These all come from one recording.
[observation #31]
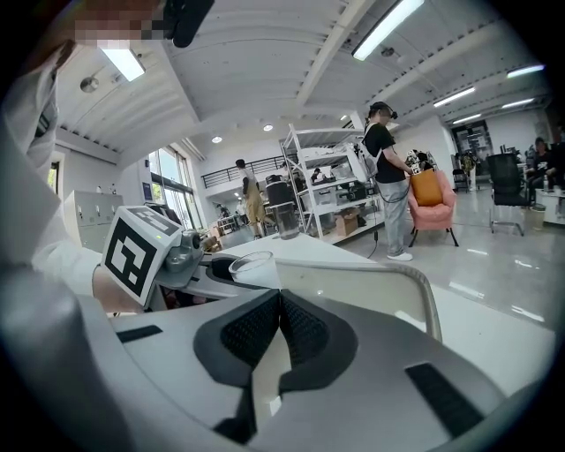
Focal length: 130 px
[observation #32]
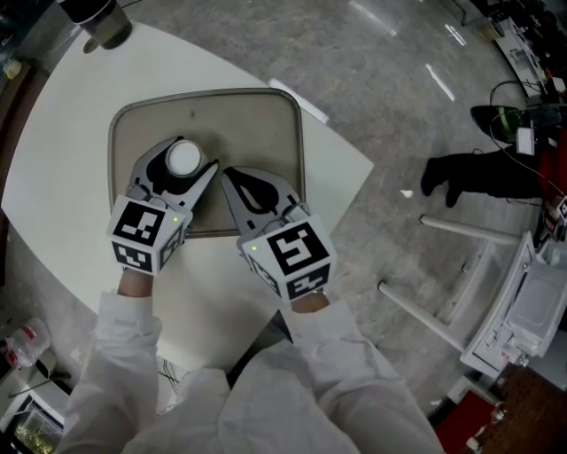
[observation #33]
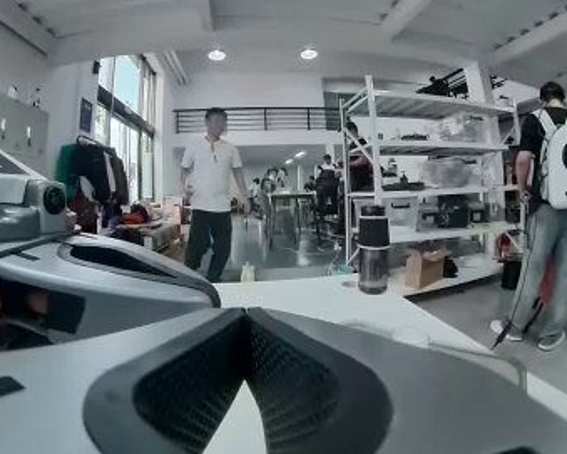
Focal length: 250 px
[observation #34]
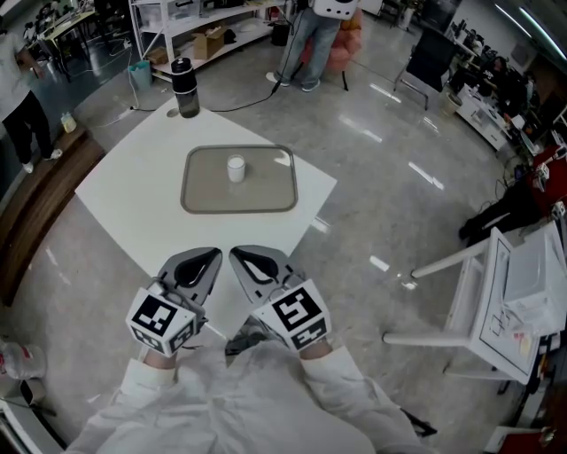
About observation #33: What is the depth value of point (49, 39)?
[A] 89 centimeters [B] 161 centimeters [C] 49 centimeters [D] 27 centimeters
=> B
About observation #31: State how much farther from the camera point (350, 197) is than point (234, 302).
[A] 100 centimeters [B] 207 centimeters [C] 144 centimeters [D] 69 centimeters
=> B
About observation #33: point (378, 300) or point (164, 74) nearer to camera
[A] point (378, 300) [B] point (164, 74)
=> A
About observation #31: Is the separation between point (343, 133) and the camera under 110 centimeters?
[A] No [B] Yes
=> A
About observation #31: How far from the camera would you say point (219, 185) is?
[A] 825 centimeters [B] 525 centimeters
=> B
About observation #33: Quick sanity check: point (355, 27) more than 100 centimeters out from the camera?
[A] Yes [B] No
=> A
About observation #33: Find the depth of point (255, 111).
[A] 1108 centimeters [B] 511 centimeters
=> B
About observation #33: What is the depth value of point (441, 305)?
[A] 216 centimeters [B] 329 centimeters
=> A
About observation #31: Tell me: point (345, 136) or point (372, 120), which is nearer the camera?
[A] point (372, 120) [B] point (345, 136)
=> A
